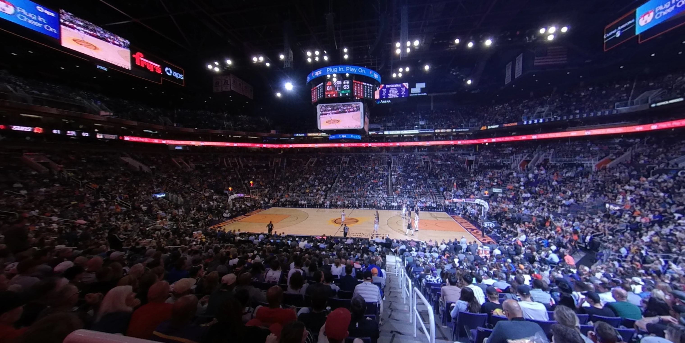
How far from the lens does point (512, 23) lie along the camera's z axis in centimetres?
1698

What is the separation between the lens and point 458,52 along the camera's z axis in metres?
20.7

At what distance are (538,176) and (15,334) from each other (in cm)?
3189

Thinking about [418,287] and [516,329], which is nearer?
[516,329]

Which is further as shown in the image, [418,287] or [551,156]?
[551,156]

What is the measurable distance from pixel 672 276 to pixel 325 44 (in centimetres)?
2156

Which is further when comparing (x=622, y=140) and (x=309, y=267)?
(x=622, y=140)

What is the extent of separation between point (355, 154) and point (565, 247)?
31.1m

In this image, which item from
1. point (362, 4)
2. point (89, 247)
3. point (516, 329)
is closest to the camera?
point (516, 329)

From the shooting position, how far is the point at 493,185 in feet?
88.0

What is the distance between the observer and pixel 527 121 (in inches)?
1081

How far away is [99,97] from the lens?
22.9m

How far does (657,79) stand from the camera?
67.9ft

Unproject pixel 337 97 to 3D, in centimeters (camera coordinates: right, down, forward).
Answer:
(-36, -577, 1819)

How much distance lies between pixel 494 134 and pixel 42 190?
4653 centimetres

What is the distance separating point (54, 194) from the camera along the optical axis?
16.3 meters

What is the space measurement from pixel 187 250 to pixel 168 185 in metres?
21.5

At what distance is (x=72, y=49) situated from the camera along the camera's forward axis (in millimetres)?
15109

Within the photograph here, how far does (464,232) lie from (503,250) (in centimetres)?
671

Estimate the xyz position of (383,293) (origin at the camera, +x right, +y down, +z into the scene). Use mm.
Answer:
(1131, 3337, 6383)

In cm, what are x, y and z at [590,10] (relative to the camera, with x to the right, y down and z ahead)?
(1731, -1125, 1628)

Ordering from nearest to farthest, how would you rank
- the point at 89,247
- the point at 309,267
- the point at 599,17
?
the point at 309,267, the point at 89,247, the point at 599,17

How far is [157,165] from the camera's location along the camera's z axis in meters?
28.0
